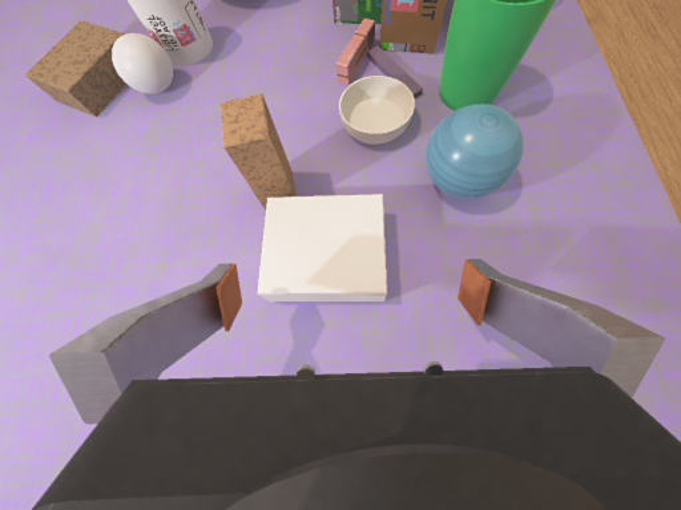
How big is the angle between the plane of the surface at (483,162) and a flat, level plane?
Approx. 49°.
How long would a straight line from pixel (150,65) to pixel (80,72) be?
Approx. 0.062 metres.
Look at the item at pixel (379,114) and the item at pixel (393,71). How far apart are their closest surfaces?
Approx. 0.011 metres.
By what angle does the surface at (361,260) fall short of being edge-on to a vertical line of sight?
Approx. 90°.
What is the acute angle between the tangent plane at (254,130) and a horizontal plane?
Approx. 1°.
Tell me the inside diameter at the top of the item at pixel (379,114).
Approx. 0.054 metres.
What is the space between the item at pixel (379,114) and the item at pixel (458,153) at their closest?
Approx. 0.025 metres.
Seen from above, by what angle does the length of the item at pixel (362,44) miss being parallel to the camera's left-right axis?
Approx. 65°.
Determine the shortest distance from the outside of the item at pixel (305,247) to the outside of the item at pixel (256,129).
Approx. 0.004 metres.
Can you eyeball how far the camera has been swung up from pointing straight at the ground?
Approx. 20°.
